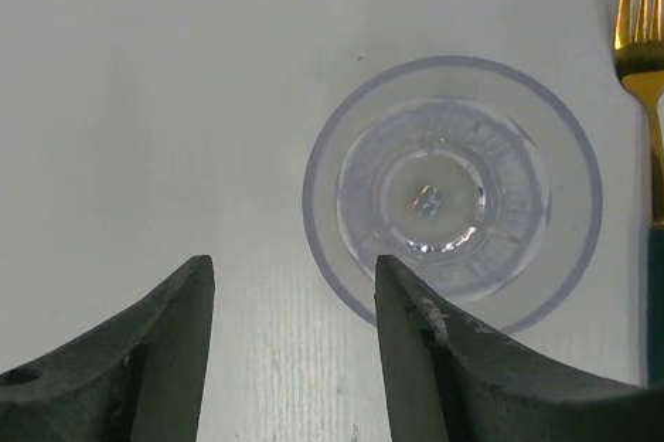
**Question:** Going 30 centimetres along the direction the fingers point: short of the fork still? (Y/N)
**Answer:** N

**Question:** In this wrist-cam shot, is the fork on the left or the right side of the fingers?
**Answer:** right

